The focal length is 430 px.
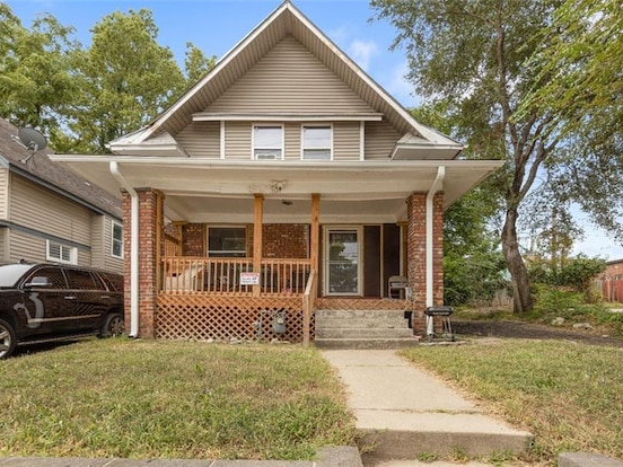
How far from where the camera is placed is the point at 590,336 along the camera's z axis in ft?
32.6

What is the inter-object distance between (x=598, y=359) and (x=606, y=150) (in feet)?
32.9

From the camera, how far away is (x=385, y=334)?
323 inches

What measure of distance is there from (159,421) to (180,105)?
846 cm

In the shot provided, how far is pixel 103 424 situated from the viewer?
3149 millimetres

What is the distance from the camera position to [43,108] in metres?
20.3

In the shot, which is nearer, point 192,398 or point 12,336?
point 192,398

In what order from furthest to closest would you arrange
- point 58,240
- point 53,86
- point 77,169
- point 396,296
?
point 53,86
point 58,240
point 396,296
point 77,169

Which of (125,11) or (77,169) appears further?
(125,11)

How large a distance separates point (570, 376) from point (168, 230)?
11506mm

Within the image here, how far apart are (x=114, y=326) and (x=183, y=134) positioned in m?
4.88

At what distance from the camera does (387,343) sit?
306 inches

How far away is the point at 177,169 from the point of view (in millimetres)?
8304

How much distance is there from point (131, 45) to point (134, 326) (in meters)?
19.1

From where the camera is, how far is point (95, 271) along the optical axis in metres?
8.73

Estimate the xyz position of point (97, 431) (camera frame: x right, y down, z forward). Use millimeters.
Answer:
(-1499, 1389, 3047)

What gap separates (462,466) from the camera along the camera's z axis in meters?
3.00

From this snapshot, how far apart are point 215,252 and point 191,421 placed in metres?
9.36

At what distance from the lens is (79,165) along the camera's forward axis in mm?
8075

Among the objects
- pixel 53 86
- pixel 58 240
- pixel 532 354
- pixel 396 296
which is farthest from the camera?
pixel 53 86

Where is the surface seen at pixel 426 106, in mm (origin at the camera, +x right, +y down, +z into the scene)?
(4868, -5391, 18408)

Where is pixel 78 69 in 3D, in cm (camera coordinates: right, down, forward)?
(-1206, -850, 2249)

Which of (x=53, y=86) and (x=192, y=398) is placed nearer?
(x=192, y=398)
